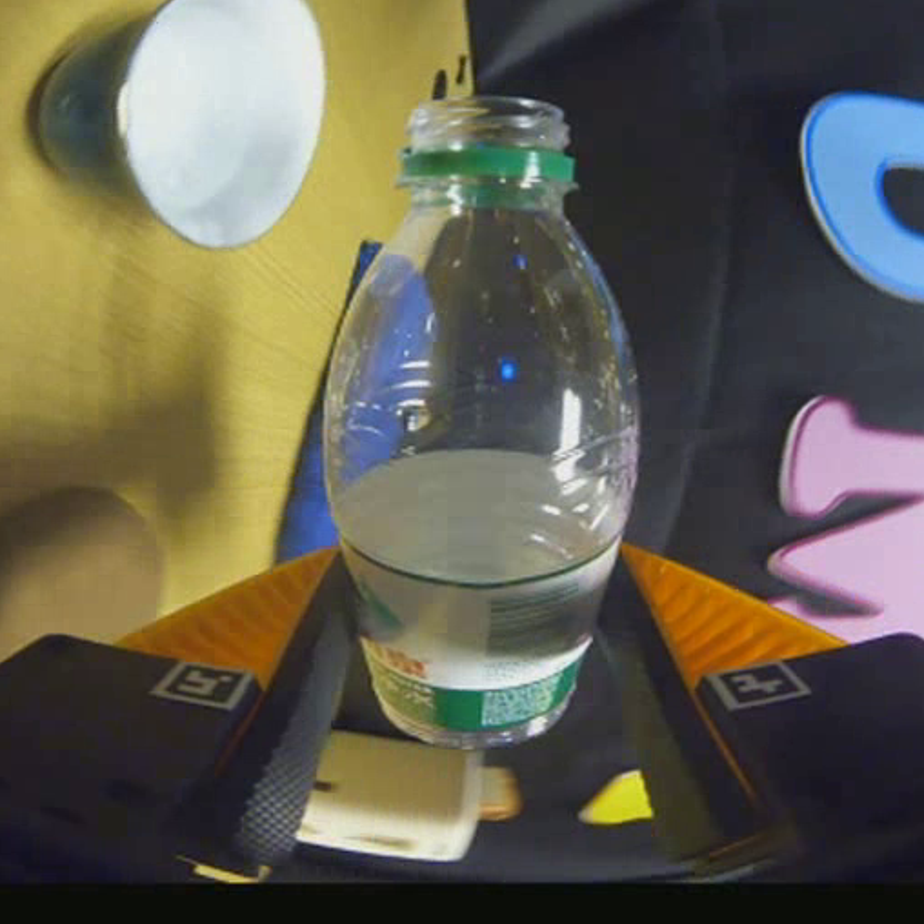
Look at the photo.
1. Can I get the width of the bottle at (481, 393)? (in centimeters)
Probably around 5.9 cm.
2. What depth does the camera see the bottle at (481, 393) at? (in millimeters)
Looks like 100 mm.
